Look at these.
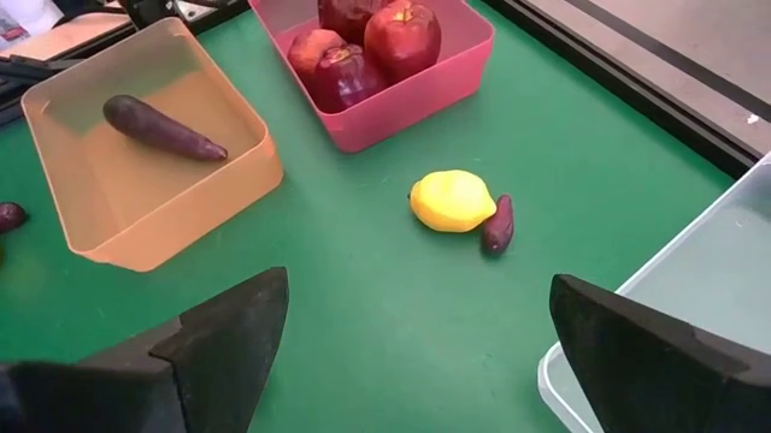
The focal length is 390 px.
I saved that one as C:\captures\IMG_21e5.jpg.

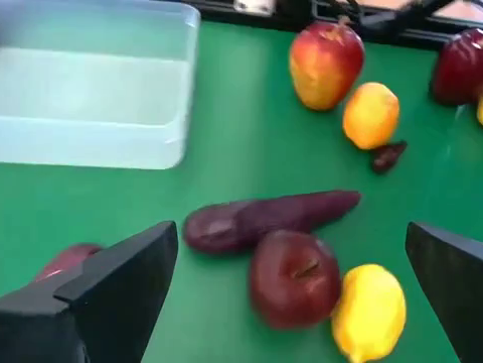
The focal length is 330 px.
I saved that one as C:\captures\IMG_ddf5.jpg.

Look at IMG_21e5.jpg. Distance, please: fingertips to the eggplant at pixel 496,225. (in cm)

about 22.4 centimeters

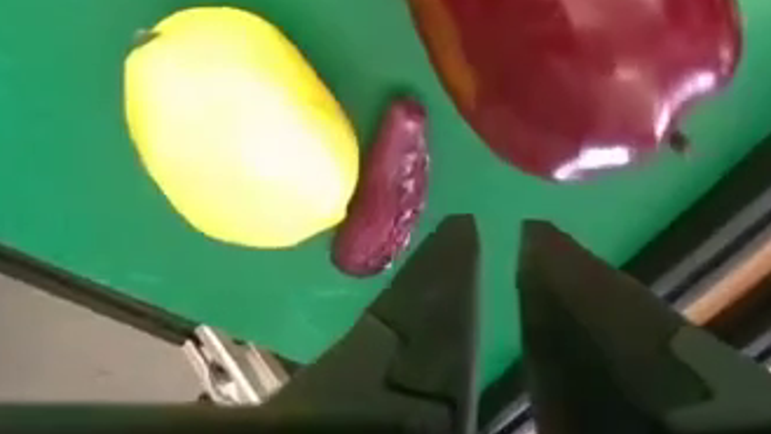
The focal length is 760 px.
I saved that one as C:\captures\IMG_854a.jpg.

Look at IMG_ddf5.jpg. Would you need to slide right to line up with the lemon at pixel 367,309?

yes

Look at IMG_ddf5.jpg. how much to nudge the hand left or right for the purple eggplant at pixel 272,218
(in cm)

left by 0.5 centimeters

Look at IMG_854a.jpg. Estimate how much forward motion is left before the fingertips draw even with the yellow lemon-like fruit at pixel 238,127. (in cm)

about 7.2 centimeters

